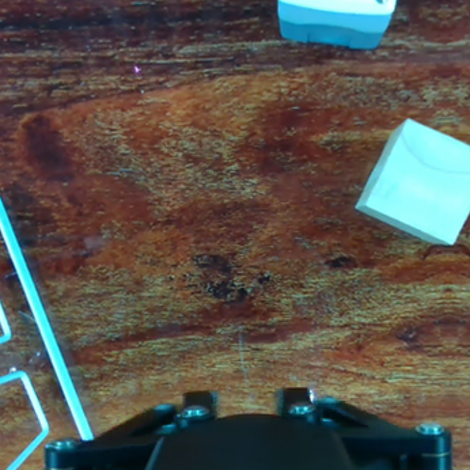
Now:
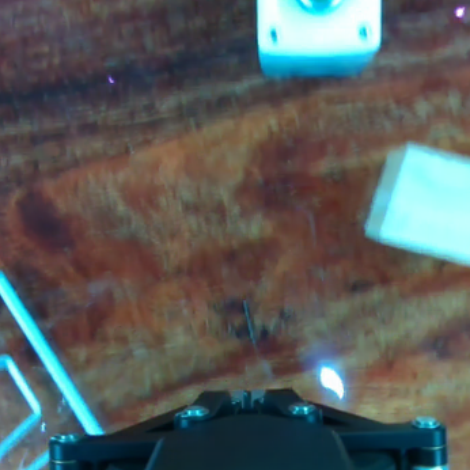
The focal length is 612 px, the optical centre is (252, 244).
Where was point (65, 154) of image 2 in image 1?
[79, 83]
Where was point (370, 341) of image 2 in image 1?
[343, 321]
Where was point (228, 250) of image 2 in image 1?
[220, 207]
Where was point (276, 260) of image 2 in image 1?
[264, 223]
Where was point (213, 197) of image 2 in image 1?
[214, 151]
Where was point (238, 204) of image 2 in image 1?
[236, 161]
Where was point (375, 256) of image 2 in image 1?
[362, 234]
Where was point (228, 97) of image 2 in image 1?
[244, 52]
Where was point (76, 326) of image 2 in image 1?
[61, 260]
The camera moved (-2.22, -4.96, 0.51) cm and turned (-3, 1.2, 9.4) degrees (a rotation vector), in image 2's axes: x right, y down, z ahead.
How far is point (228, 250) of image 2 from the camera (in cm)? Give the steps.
Match in image 1: (220, 207)
Lens distortion: small
With the camera's turn undone = (220, 207) rotated by (3, -1.2, -9.4) degrees = (199, 182)
Parallax in y = 182 − 250 = -68 px
Pixels from centre = 182 − 244 = -62 px
Depth = (focal length × move down − pixels from centre × move ahead) ÷ parallax = (612 × (-4.96) − (-62) × 0.51) ÷ (-68) = (-3035.52 − (-31.62)) ÷ (-68) = -3003.9 ÷ (-68) = 44.2 cm
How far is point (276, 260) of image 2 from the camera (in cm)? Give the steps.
Match in image 1: (264, 223)
Lens distortion: small
With the camera's turn undone = (264, 223) rotated by (3, -1.2, -9.4) degrees = (245, 190)
Parallax in y = 190 − 260 = -70 px
Pixels from centre = 190 − 244 = -54 px
Depth = (focal length × move down − pixels from centre × move ahead) ÷ parallax = (612 × (-4.96) − (-54) × 0.51) ÷ (-70) = (-3035.52 − (-27.54)) ÷ (-70) = -3007.98 ÷ (-70) = 43.0 cm
